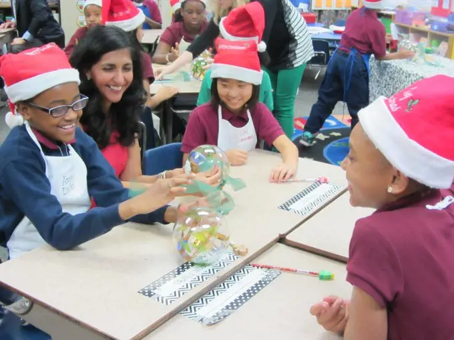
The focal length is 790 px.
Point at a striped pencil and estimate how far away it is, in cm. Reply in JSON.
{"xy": [299, 271], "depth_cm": 187.7}
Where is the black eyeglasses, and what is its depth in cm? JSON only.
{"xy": [63, 107], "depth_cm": 202.9}
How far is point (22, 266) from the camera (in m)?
1.860
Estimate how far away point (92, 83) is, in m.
2.527
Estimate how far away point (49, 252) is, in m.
1.917
